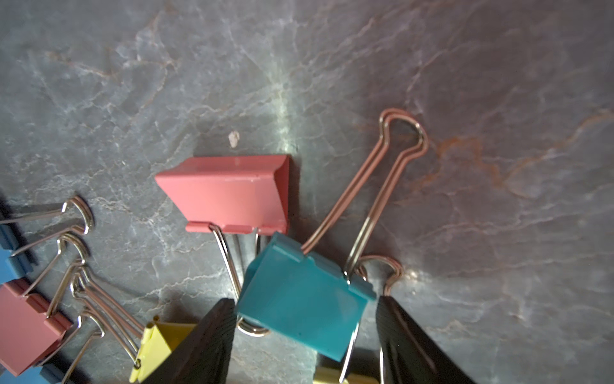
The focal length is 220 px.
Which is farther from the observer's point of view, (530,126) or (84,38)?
(84,38)

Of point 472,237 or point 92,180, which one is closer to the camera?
point 472,237

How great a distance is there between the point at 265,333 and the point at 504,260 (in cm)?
12.6

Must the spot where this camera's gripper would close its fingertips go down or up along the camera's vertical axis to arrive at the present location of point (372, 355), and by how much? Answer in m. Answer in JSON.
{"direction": "down", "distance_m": 0.035}

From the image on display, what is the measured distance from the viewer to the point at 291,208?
0.107 meters

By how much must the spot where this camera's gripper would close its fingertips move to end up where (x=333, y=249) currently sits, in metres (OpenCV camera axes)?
(0.015, -0.023, 0.013)

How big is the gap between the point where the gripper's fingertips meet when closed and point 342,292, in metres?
0.019

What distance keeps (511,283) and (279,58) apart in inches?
5.46

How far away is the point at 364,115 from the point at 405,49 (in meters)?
0.026

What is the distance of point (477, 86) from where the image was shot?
0.082 m

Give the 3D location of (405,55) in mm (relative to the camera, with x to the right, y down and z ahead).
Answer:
(40, -48, 83)

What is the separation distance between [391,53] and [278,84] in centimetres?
4.7

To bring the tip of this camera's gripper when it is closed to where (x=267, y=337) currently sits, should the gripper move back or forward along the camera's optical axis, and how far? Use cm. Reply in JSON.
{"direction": "forward", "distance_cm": 3.5}

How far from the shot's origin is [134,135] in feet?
0.370

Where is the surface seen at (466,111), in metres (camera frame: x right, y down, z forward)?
(0.064, -0.029, 0.084)

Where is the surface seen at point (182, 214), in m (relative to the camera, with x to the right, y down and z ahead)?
(-0.067, 0.013, 0.120)

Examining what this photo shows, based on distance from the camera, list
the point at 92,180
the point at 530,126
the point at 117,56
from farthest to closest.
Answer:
the point at 92,180
the point at 117,56
the point at 530,126

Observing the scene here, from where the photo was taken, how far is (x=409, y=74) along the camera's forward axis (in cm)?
8.5

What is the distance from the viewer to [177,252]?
0.416 ft

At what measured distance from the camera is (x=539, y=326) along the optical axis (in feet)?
0.325

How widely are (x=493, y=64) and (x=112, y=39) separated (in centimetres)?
16.5

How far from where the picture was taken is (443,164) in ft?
0.296

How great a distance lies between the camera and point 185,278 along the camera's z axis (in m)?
0.130

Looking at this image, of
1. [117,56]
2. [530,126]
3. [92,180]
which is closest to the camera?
[530,126]

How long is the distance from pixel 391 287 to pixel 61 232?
19.6cm

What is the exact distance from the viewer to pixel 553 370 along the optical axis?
0.338ft
